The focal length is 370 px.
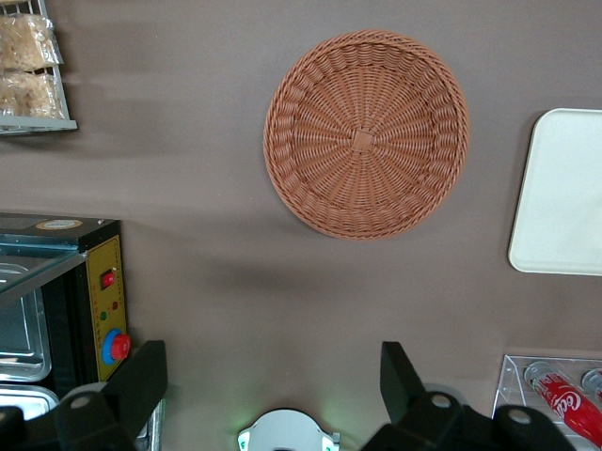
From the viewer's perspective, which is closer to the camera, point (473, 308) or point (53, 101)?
point (53, 101)

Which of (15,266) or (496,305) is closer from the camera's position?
(15,266)

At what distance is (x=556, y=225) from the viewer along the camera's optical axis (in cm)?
60.1

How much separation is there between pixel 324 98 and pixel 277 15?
5.42 inches

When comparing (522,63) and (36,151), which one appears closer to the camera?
(522,63)

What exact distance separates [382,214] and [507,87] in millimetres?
268

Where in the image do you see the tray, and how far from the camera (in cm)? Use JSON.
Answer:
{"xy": [564, 198], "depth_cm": 59.0}

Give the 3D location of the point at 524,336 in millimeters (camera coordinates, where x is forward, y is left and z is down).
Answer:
(652, -397, 192)

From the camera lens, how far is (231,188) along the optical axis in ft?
1.963

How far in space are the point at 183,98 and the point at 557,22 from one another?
562 mm

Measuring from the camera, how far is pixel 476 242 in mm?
611

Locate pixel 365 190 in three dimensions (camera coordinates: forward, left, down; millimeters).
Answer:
(582, -98, -64)

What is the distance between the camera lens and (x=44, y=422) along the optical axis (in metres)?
0.102

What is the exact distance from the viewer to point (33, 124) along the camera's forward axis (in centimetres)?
48.7

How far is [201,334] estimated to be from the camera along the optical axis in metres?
0.666

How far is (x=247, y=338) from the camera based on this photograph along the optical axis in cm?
66.6

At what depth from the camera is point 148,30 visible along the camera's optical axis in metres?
0.541

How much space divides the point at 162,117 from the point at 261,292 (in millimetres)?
331
